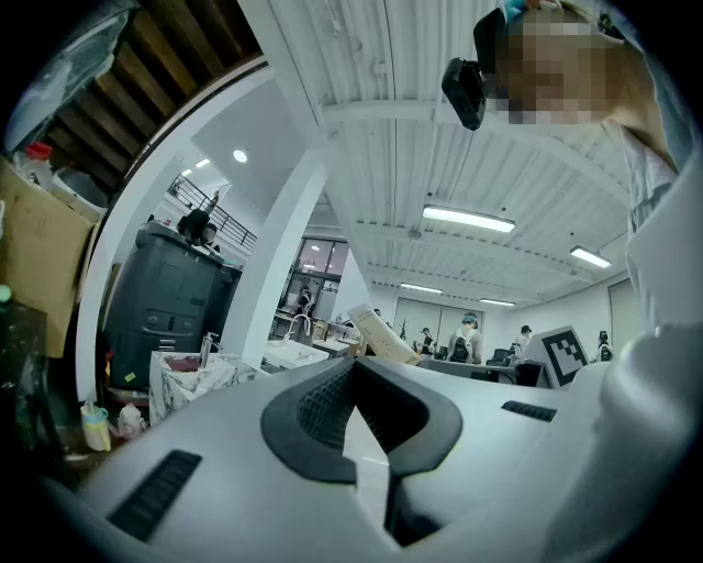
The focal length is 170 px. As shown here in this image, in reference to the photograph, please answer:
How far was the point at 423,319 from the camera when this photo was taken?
16.964ft

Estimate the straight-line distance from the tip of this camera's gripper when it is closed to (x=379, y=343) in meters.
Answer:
0.116

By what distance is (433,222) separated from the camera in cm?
243.1

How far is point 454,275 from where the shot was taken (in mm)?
4026

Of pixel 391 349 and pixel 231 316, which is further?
pixel 231 316

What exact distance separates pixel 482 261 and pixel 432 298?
2.607 meters

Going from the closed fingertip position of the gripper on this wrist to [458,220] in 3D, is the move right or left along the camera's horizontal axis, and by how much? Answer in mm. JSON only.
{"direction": "right", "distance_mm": 1272}

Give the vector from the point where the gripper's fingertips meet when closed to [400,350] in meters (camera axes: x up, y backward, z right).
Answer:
(-0.043, -0.097, 0.055)

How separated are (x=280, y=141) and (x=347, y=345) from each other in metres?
5.121

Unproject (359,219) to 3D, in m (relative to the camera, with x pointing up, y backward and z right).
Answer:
(1.062, -2.873, 0.120)

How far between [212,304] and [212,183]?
20.370 feet

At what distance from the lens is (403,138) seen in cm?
132.1

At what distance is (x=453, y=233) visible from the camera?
8.298 ft

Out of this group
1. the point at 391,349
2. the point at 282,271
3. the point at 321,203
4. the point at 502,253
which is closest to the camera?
the point at 391,349

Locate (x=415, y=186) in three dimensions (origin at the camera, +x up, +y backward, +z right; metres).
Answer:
(1.173, -1.877, 0.797)

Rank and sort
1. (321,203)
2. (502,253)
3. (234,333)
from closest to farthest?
(234,333) → (502,253) → (321,203)

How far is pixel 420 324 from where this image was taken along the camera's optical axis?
16.866 feet

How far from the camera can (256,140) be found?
132.10 inches

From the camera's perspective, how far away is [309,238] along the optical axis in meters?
7.516

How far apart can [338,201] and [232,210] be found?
18.997 ft

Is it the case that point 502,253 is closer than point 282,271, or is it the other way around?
point 282,271

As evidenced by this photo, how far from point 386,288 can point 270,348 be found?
195.36 inches

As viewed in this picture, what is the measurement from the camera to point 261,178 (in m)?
4.852

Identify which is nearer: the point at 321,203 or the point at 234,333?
the point at 234,333

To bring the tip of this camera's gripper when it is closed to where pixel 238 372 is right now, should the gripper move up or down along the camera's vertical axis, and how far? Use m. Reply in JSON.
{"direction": "down", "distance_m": 0.440}

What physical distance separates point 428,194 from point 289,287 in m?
6.390

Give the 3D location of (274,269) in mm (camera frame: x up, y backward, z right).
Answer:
(58, -1065, -537)
